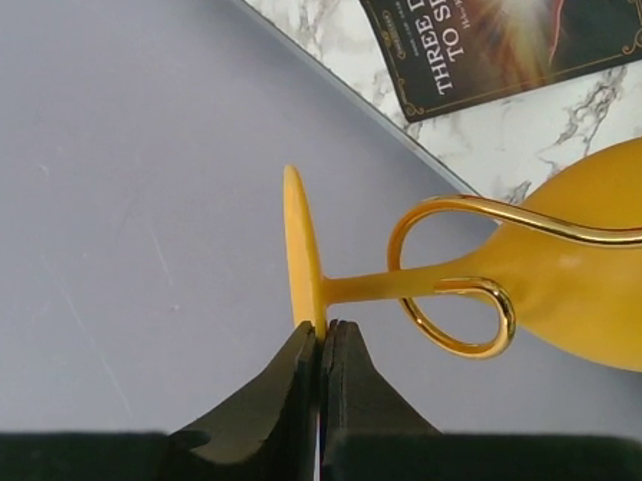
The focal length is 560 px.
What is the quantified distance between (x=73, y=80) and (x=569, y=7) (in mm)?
411

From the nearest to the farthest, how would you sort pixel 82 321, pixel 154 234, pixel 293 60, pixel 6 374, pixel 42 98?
pixel 6 374 → pixel 82 321 → pixel 154 234 → pixel 42 98 → pixel 293 60

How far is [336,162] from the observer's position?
52.1 centimetres

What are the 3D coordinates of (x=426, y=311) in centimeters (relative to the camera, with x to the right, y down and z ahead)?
(8.3, 5.6, 43.8)

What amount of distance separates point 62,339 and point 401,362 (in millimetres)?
229

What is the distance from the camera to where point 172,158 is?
0.481 metres

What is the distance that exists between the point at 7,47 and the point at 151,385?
1.177 ft

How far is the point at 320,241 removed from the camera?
46.0cm

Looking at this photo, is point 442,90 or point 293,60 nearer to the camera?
point 442,90

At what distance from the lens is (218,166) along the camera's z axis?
0.486 meters

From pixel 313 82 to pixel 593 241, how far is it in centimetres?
47.3

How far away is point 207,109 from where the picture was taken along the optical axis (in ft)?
1.735

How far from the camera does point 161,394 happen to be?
0.354 meters

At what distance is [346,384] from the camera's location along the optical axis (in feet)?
0.318

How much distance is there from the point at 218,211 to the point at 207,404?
162mm

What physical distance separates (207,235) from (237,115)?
0.147 metres

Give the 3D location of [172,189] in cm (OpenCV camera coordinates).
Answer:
(-11.8, -4.0, 45.9)

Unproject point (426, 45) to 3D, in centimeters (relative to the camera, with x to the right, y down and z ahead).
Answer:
(8.2, -15.2, 43.8)

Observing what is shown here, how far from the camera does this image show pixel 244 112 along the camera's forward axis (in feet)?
1.761

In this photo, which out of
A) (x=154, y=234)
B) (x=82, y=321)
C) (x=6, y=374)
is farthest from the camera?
(x=154, y=234)

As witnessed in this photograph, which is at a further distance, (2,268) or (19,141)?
(19,141)

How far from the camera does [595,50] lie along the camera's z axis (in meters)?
0.351

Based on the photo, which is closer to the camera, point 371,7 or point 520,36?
point 520,36
